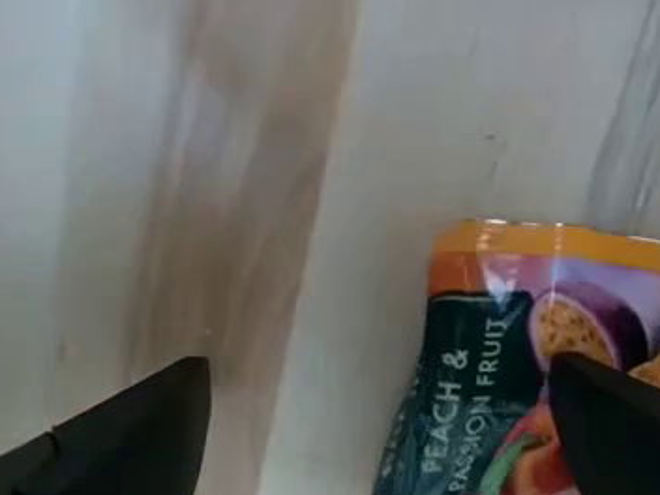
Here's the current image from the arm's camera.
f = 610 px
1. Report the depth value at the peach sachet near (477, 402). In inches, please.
4 in from the camera.
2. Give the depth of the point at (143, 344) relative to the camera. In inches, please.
Close to 4 in.
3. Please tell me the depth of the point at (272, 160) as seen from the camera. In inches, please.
Its depth is about 4 in.
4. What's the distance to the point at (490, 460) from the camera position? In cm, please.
11 cm or so.
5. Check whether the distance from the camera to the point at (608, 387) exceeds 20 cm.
nope
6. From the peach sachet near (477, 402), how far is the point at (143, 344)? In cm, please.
~6 cm
